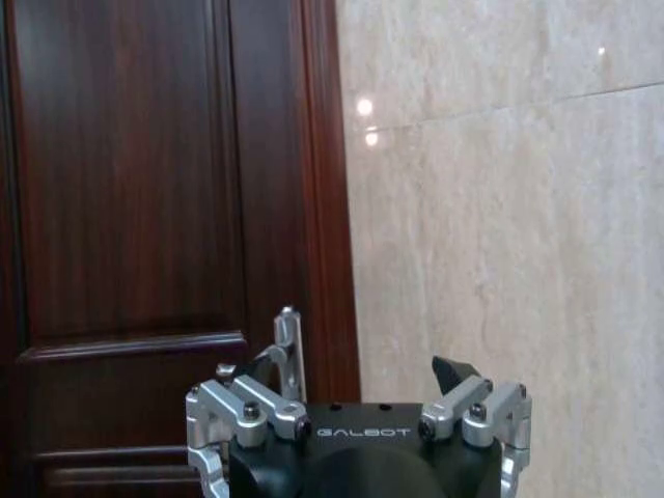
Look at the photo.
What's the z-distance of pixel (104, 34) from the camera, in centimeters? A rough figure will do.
58 cm
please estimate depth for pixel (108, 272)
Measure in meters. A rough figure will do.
0.58 m
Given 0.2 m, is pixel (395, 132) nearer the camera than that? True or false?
False
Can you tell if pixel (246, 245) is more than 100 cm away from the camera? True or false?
False
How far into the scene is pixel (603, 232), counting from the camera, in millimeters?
373 mm
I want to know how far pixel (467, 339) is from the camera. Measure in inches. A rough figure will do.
16 in
